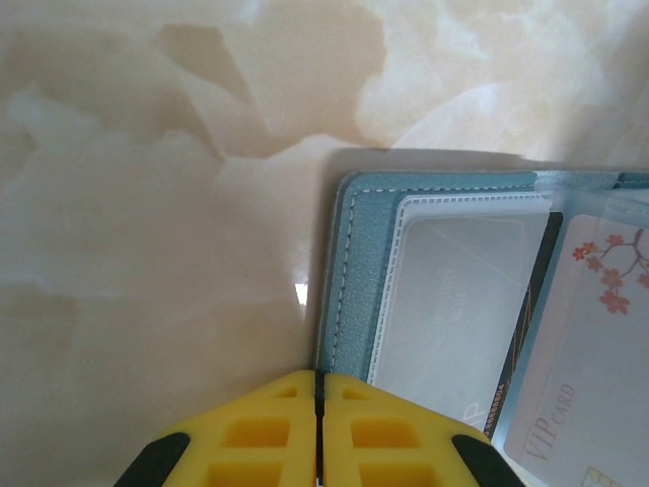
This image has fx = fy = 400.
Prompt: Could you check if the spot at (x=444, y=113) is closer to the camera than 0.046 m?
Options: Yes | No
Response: No

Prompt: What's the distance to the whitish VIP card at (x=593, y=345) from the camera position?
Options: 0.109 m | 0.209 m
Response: 0.109 m

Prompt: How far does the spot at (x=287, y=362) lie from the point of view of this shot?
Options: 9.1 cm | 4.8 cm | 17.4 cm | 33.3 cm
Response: 9.1 cm

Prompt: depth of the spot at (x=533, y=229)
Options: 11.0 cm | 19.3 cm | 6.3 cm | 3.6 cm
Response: 11.0 cm

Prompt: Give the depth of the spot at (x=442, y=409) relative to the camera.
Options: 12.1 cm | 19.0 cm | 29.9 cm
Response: 12.1 cm

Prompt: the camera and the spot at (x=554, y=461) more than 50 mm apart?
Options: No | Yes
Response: Yes

